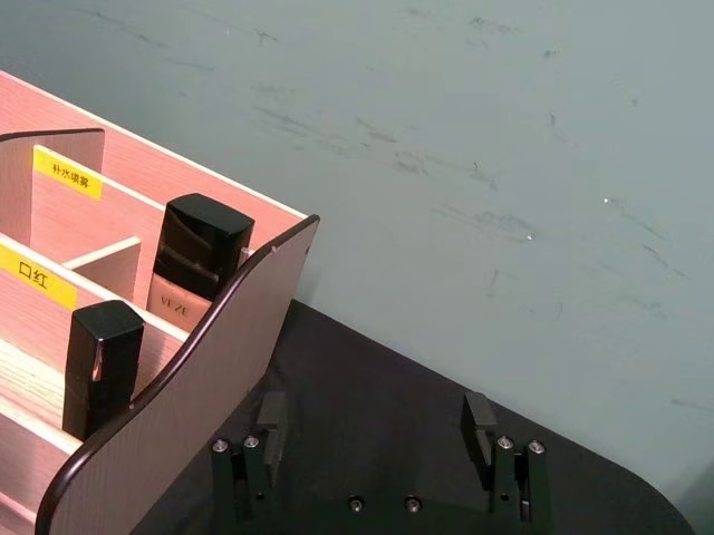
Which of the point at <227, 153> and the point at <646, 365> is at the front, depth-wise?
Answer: point at <646, 365>
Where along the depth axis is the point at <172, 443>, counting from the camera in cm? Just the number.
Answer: 21.2
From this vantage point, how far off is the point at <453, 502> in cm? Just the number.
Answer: 29.8
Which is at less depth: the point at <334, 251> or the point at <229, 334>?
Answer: point at <229, 334>
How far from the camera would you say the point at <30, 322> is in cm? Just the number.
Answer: 21.8
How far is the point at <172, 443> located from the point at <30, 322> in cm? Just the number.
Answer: 9.4
